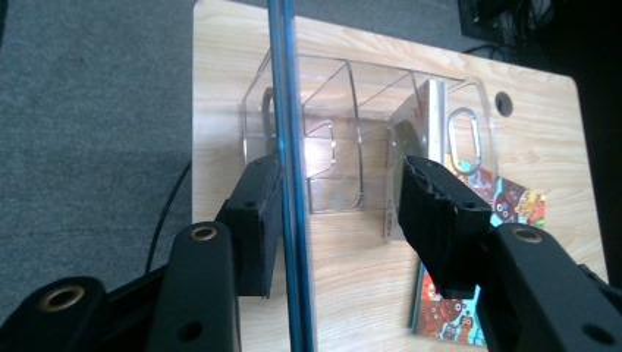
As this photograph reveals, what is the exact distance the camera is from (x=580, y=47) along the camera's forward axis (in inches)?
52.23

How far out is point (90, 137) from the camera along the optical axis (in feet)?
2.894

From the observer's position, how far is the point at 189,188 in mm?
964

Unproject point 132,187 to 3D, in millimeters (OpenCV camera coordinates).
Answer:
(-509, 31, 906)

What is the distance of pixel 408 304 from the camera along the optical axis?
1.469 feet

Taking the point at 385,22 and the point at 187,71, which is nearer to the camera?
the point at 187,71

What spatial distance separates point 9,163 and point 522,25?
7.233 feet

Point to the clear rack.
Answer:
[367,138]

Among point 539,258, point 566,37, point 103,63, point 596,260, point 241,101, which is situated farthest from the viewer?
point 566,37

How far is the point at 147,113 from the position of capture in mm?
947

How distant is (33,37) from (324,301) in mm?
1051

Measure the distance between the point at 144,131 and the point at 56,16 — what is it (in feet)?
1.283

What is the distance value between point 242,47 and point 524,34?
1.833 meters

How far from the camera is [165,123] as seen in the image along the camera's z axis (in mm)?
962

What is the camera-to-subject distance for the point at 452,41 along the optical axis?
1532mm

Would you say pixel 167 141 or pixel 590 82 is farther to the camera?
pixel 590 82

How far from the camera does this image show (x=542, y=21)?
5.215 ft

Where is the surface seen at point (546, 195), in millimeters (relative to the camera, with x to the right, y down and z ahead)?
(454, 38, 609)
